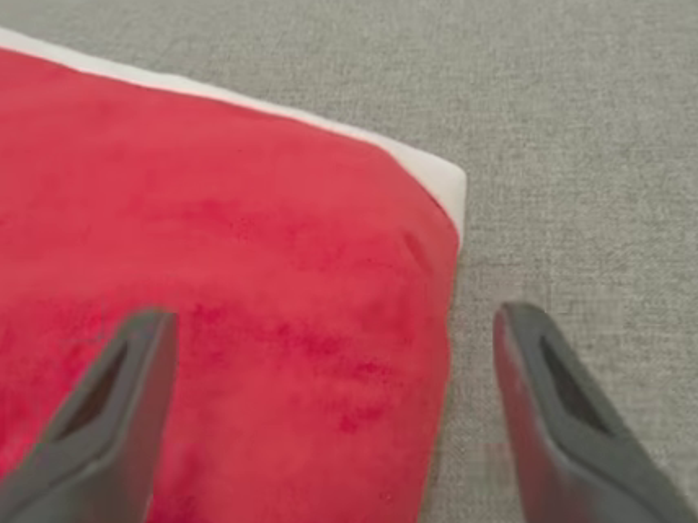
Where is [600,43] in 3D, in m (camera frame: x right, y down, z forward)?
(0.076, -0.066, 0.242)

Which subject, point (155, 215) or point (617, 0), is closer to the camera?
point (155, 215)

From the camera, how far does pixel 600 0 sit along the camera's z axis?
0.264 metres

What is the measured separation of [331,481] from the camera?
0.122 metres

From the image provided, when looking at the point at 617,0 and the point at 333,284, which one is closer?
the point at 333,284

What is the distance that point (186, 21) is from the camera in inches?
11.73

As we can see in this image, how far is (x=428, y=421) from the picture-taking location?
0.450ft

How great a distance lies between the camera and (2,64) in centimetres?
17.7

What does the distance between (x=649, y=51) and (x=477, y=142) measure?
0.066 meters

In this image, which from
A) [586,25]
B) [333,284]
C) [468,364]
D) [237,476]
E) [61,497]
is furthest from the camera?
[586,25]

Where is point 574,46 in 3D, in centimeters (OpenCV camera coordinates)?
(6.9, -6.5, 24.3)

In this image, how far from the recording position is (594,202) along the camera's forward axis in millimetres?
189

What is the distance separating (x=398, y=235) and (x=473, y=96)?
0.096 meters

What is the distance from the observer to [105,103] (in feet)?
0.554

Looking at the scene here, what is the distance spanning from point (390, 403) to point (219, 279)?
3.7 cm

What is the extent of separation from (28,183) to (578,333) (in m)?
0.113

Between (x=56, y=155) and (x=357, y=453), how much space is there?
85mm

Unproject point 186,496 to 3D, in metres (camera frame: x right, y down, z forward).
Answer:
(-0.024, 0.035, 0.117)

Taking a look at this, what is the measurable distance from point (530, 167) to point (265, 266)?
0.089 m

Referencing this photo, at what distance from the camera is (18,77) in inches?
6.87

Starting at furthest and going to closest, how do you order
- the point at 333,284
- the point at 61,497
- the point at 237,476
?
the point at 333,284, the point at 237,476, the point at 61,497

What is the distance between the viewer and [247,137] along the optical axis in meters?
0.162

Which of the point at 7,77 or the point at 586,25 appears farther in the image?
the point at 586,25
